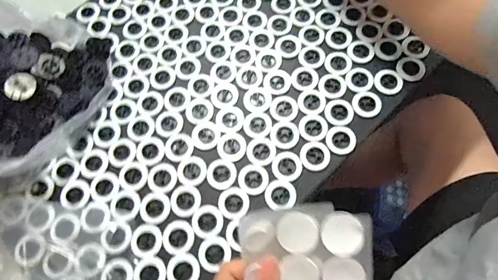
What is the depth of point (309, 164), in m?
0.342
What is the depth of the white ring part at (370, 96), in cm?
36.2
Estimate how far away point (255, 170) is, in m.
0.334
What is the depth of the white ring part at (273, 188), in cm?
32.9
